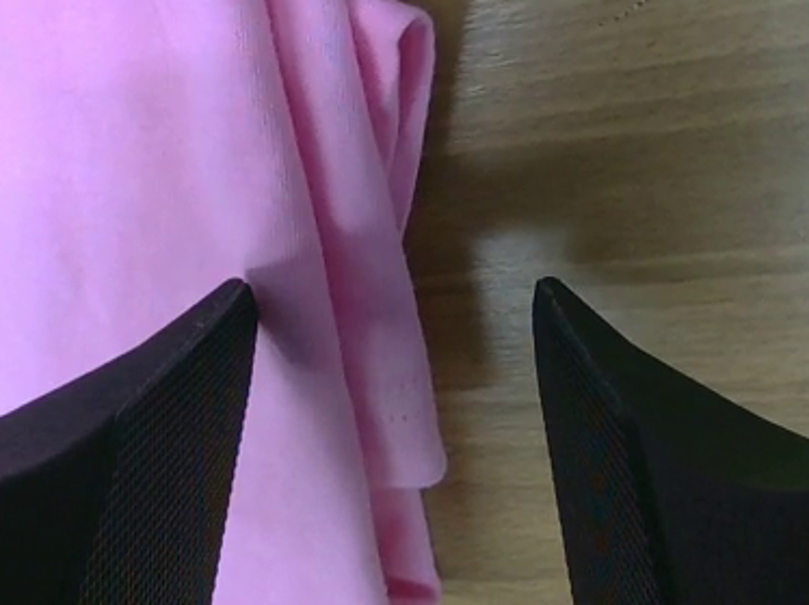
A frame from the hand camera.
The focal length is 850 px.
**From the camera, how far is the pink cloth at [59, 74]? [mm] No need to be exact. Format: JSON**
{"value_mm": 145}

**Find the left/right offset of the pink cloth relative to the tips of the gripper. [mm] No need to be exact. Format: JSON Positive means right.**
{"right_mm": -56}

